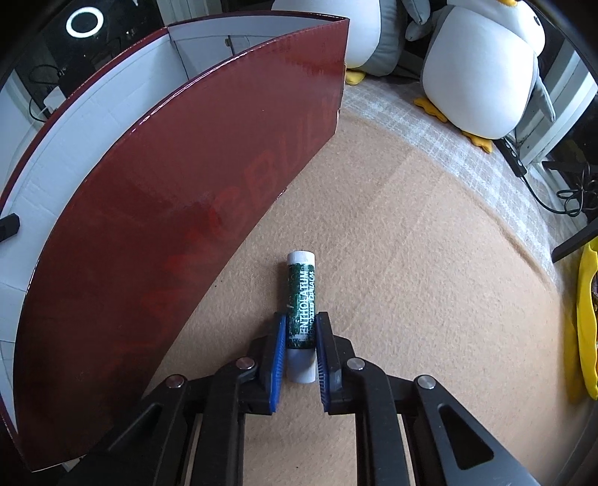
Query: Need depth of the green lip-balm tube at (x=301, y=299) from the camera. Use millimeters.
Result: 116 millimeters
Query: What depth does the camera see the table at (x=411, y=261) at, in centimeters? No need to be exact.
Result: 14 centimeters
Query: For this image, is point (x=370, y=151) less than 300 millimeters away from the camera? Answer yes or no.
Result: yes
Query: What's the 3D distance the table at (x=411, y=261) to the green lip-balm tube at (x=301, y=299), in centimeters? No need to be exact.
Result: 8 centimeters
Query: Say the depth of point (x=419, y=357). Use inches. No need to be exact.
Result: 5 inches
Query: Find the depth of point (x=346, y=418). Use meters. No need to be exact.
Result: 0.11 meters
